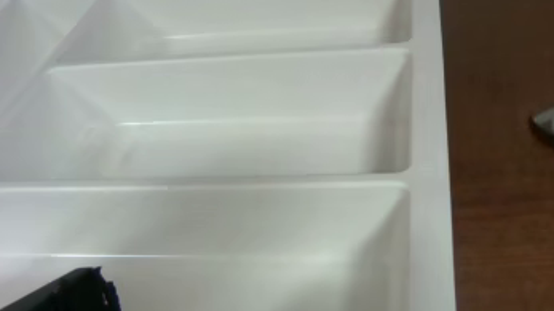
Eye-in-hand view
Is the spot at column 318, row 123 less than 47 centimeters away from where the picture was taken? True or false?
true

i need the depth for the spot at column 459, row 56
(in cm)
The depth is 35.3 centimeters.

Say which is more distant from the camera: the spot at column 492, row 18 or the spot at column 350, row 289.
The spot at column 492, row 18 is deeper.

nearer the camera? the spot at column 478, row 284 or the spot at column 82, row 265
It looks like the spot at column 478, row 284 is nearer.

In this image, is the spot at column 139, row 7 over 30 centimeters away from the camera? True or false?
true

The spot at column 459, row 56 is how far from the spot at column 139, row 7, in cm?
It comes to 26.2 centimeters.

